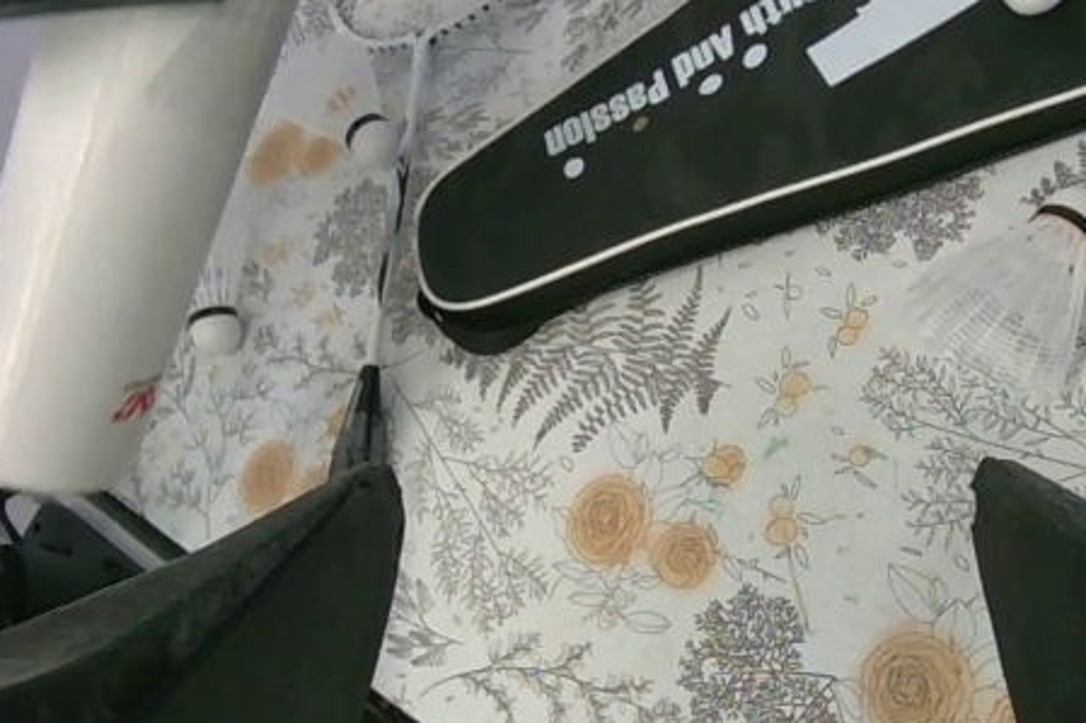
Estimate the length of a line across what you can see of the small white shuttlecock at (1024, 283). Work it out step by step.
True size: about 5.3 cm
Edge pixels: (948, 263), (1084, 299)
Apparent size = sqrt((1084 - 948)^2 + (299 - 263)^2) = 141 px
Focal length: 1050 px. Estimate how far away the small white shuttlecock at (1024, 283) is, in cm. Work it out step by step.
Depth = focal length * true size / apparent size = 1050 * 5.3 / 141 = 39.5 cm
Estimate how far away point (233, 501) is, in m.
0.554
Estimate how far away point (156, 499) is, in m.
0.582
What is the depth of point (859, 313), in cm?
42.7
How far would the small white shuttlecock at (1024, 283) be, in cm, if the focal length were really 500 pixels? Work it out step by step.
Depth = focal length * true size / apparent size = 500 * 5.3 / 141 = 18.8 cm
